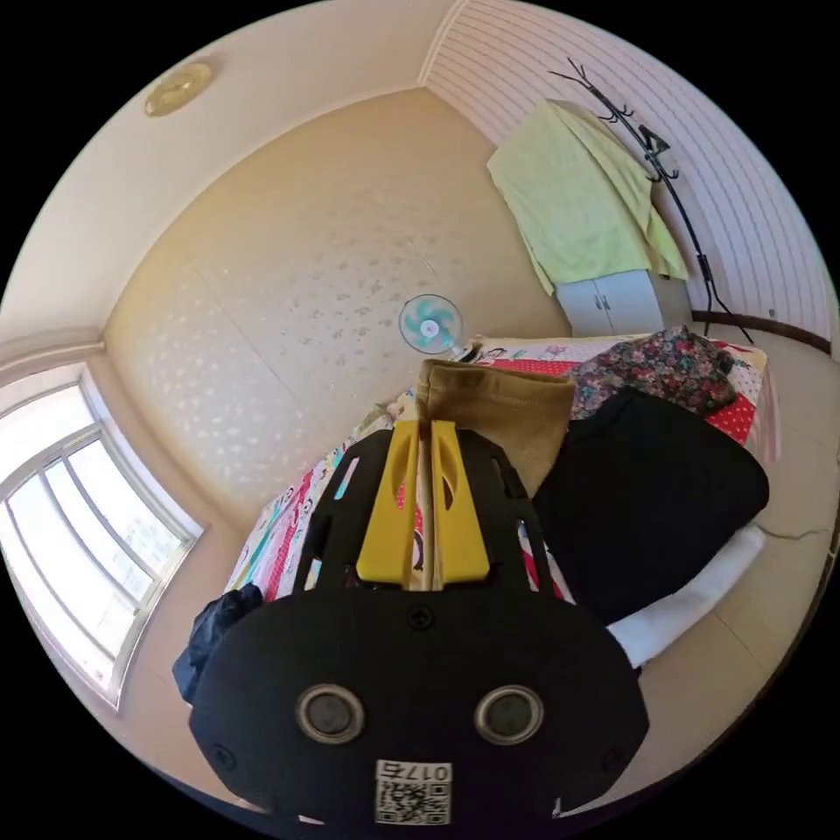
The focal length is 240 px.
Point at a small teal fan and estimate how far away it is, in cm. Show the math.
Position in the image: (433, 325)
Edge pixels: (399, 325), (462, 325)
Size in pixels = 462 - 399 = 63 px
Actual size ~ 37.4 cm
Depth = focal length * actual size / size in pixels = 240 * 37.4 / 63 = 142.5 cm
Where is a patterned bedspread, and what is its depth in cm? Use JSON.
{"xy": [269, 558], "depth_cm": 98.8}
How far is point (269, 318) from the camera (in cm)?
140.2
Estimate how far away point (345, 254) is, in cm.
136.4
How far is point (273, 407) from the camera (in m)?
1.581
